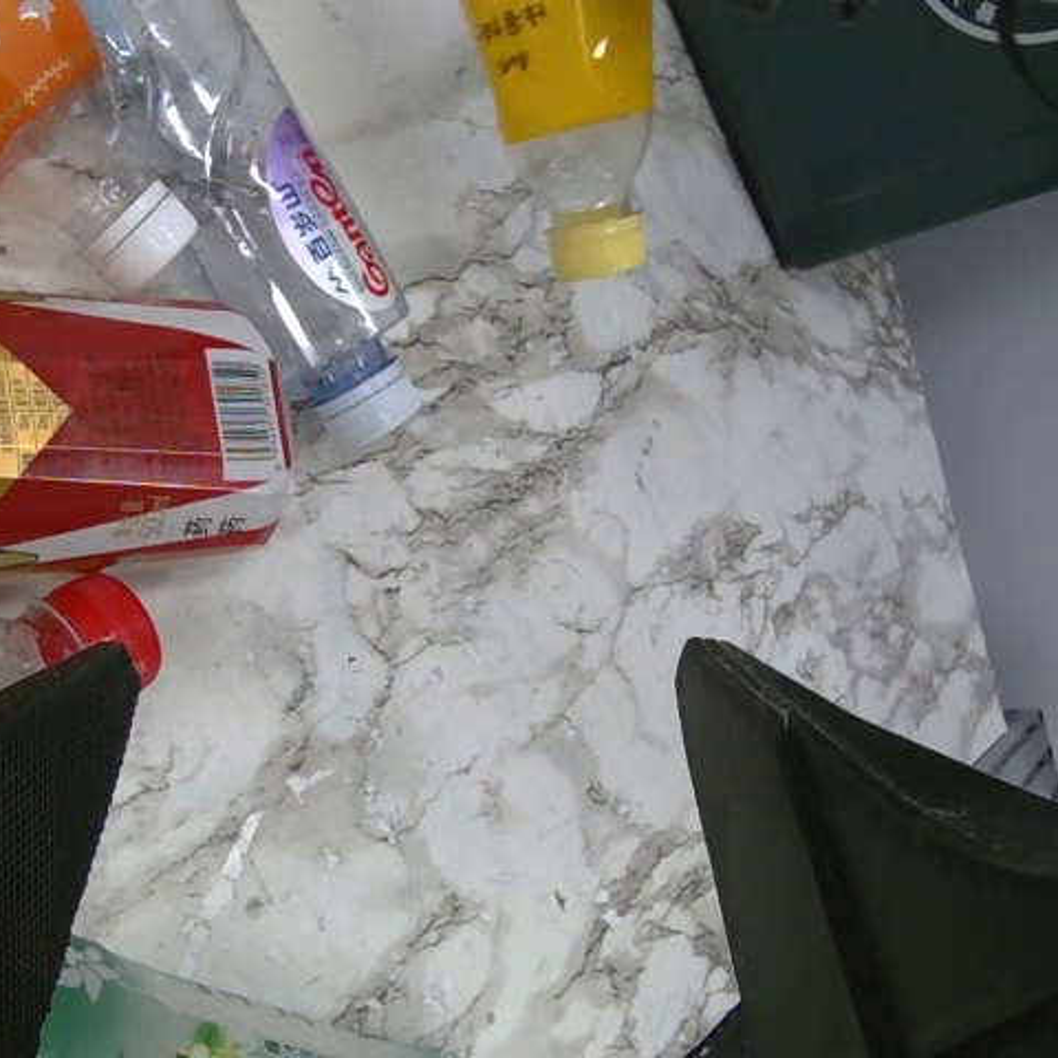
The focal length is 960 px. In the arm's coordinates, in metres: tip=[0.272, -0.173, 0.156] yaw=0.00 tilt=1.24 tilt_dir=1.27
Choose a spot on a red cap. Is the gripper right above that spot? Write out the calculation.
Red cap: at (93, 611)
Where the gripper would land: (53, 713)
Offset right in the image ≈ -0.008 m (measured parallel to the ground, though from here the point appears right of the landing spot)
Offset up in the image ≈ 0.021 m
Image right, in the arm's axes = (cos(yaw), sin(yaw)) = (cos(0.00), sin(0.00)) = (1.000, 0.000)
Image up, in the arm's axes = (-sin(yaw), cos(yaw)) = (0.000, 1.000)
Move = offset right × image right + offset up × image up = -0.008 × (1.000, 0.000) + 0.021 × (0.000, 1.000) = (-0.008, 0.021) m
Target = tip + move = (0.272, -0.173) + (-0.008, 0.021) = (0.264, -0.152) m
Length of the move = √((-0.008)² + 0.021²) = 0.022 m
Lined up (within 0.02 m)? 0.022 ≥ 0.02, so no
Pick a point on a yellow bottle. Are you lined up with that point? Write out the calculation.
Yellow bottle: at (567, 49)
Where the gripper would land: (53, 713)
Offset right in the image ≈ 0.084 m
Offset up in the image ≈ 0.184 m
Image right, in the arm's axes = (cos(yaw), sin(yaw)) = (cos(0.00), sin(0.00)) = (1.000, 0.000)
Image up, in the arm's axes = (-sin(yaw), cos(yaw)) = (0.000, 1.000)
Move = offset right × image right + offset up × image up = 0.084 × (1.000, 0.000) + 0.184 × (0.000, 1.000) = (0.084, 0.184) m
Target = tip + move = (0.272, -0.173) + (0.084, 0.184) = (0.356, 0.011) m
Length of the move = √(0.084² + 0.184²) = 0.202 m
Lined up (within 0.02 m)? 0.202 ≥ 0.02, so no
